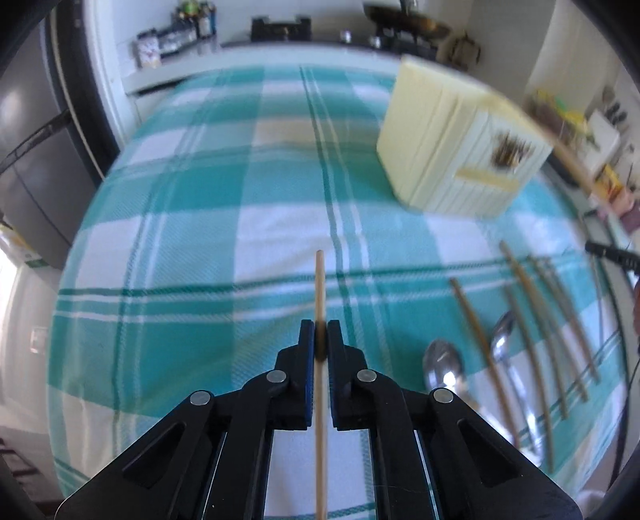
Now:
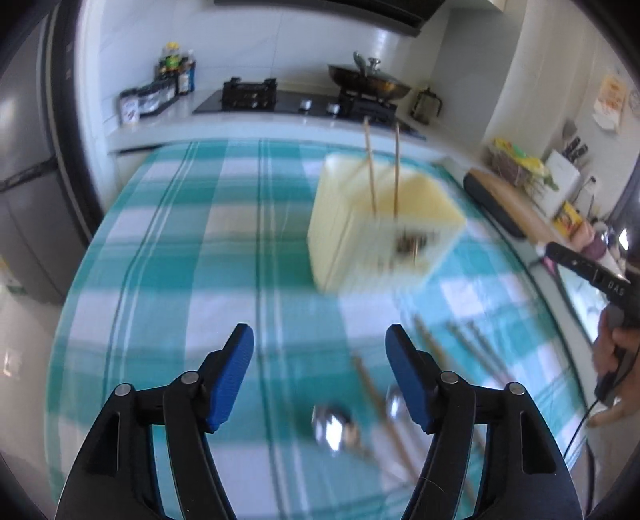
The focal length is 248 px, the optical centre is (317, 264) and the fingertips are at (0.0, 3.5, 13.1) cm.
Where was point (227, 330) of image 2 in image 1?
[293, 248]
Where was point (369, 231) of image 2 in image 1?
[476, 129]
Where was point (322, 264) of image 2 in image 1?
[409, 170]
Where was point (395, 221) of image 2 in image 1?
[500, 123]
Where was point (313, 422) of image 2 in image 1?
[424, 367]
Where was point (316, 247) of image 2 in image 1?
[396, 155]
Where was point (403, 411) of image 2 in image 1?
[505, 354]
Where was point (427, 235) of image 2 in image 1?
[524, 149]
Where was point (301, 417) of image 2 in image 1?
[400, 356]
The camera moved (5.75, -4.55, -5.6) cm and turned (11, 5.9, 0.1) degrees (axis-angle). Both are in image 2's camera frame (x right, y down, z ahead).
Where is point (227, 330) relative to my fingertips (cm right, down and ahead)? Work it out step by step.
In image 1: (293, 248)
Lens distortion: too large to triangulate
Depth ≈ 24.4 cm
Right of the camera ≈ -9.6 cm
Down from the camera ≈ 7.0 cm
Offset = (right, down, depth) - fingertips = (-9.6, 7.0, 24.4) - (0.0, 3.5, 13.1) = (-9.6, 3.5, 11.3) cm
If I closed now, would that point be between the fingertips? no
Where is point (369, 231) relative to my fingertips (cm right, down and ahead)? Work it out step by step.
In image 1: (476, 129)
Lens distortion: too large to triangulate
Depth ≈ 22.3 cm
Right of the camera ≈ 4.8 cm
Down from the camera ≈ -3.1 cm
Offset = (right, down, depth) - fingertips = (4.8, -3.1, 22.3) - (0.0, 3.5, 13.1) = (4.8, -6.6, 9.2) cm
If I closed now, would that point be between the fingertips? no
